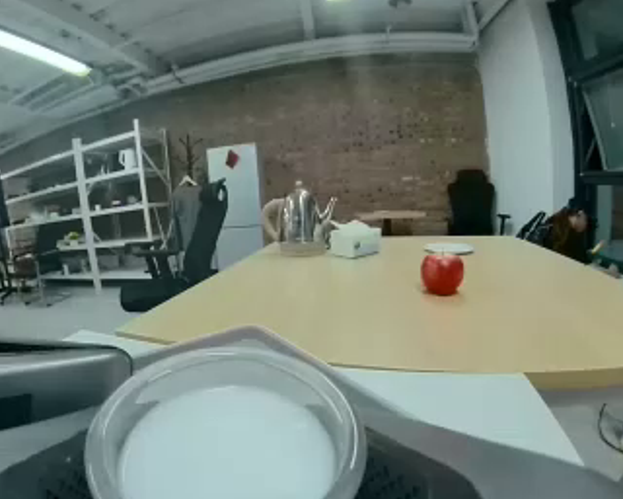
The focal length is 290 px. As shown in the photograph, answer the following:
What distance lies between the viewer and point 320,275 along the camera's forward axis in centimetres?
69.4

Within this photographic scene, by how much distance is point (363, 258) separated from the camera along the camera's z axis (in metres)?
0.858

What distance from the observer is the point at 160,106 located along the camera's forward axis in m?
3.184

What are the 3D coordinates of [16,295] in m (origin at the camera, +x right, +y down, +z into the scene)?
(-3.927, 0.611, 2.695)

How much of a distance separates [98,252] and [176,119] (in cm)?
219.6

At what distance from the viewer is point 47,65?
84.67 inches

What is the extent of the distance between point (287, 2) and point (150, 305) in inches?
113.83

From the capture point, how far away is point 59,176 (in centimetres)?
322.3

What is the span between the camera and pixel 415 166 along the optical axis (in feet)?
10.585

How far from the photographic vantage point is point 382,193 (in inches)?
129.67

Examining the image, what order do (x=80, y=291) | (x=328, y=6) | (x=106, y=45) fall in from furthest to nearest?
(x=80, y=291) > (x=328, y=6) > (x=106, y=45)

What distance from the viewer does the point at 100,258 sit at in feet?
11.507

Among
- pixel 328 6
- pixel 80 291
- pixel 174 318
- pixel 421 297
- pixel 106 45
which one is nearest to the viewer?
pixel 174 318

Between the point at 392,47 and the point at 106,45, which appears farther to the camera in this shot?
the point at 392,47

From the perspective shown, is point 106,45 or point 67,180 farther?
point 67,180

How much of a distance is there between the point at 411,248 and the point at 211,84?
3.256 m

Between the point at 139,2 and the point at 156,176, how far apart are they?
6.438 ft

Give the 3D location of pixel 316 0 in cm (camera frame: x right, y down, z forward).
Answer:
(17.0, -233.2, 238.4)

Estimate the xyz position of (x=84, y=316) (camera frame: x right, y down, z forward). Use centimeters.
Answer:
(-214.0, 65.2, 223.4)

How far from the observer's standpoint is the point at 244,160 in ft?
9.017

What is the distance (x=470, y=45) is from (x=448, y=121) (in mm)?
842

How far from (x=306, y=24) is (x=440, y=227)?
8.218ft
